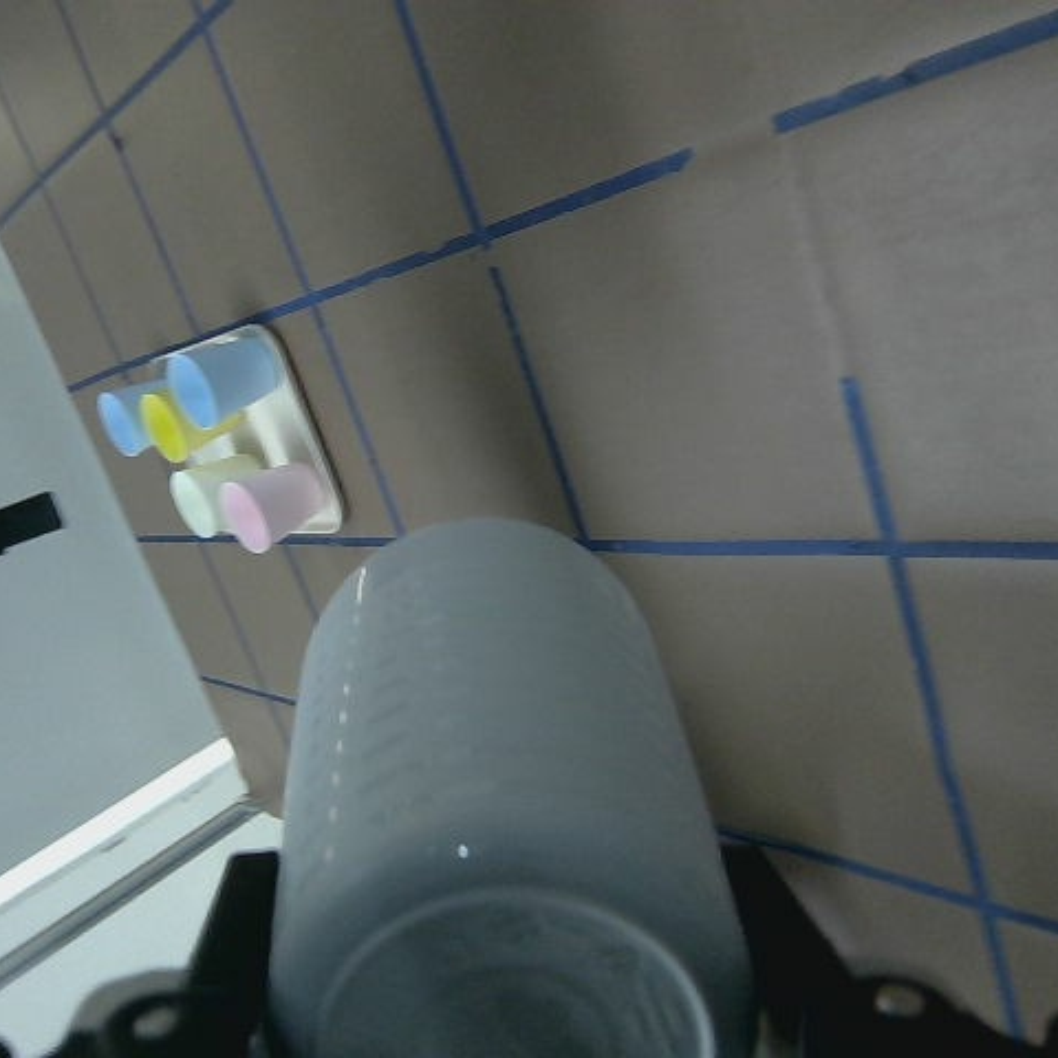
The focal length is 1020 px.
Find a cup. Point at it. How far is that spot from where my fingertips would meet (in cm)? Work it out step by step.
Where the fingertips would meet: pixel (495, 901), depth ~ 16.0 cm
Cup: pixel (270, 505), depth ~ 99.0 cm
Forward = object depth - fingertip depth = 99.0 - 16.0 = 83.0 cm
Right of the fingertips ~ -15.4 cm
Down from the fingertips ~ -8.4 cm
Straight-line distance = sqrt(forward**2 + right**2 + down**2) = sqrt(83.0**2 + (-15.4)**2 + (-8.4)**2) = 84.8 cm
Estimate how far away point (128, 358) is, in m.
1.253
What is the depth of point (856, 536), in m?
0.598
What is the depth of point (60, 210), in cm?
120.3
